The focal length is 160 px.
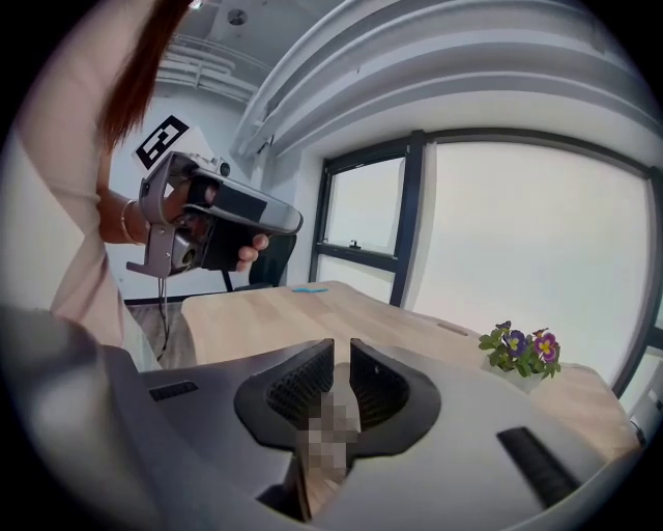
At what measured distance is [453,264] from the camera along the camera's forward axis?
2.582ft

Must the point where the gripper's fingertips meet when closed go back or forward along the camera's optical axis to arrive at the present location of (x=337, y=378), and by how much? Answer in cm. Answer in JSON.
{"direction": "forward", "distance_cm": 11.9}

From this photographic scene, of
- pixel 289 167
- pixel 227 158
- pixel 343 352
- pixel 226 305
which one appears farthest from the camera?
pixel 227 158

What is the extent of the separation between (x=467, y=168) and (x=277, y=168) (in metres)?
1.867

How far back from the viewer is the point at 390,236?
3.426 ft

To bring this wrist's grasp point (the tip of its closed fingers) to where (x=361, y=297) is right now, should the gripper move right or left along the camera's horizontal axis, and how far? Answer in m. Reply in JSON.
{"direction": "right", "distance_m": 0.123}

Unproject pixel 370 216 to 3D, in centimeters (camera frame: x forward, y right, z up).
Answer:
(114.8, 25.3, 36.1)

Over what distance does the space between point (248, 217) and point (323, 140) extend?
4.384 ft

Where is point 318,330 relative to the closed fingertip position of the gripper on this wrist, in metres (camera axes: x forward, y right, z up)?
(0.322, -0.046, -0.140)

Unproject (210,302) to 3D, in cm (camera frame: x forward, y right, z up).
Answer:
(45.4, -44.4, -13.6)

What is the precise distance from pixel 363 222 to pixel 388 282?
1.653 feet

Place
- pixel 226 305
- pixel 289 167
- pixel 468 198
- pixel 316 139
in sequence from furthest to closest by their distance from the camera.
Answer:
pixel 289 167
pixel 316 139
pixel 468 198
pixel 226 305

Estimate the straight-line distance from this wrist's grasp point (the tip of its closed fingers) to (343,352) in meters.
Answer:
0.292

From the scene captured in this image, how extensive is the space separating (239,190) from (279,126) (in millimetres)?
1566

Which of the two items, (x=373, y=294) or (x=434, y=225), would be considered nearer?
(x=434, y=225)

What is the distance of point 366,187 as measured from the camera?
1152mm

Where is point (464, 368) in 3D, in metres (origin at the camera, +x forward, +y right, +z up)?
(0.285, 0.323, -0.267)

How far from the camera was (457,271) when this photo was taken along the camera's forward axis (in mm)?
770

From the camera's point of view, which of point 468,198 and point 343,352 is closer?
point 343,352

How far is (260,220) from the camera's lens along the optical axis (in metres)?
0.123

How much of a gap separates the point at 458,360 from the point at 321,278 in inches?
52.47

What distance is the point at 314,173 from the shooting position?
1.359 meters

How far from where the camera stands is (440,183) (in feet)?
2.613

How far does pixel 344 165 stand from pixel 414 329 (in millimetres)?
1361

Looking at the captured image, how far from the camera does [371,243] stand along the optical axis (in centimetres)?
115.7

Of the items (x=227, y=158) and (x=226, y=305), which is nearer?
(x=226, y=305)

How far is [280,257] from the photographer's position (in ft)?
3.846
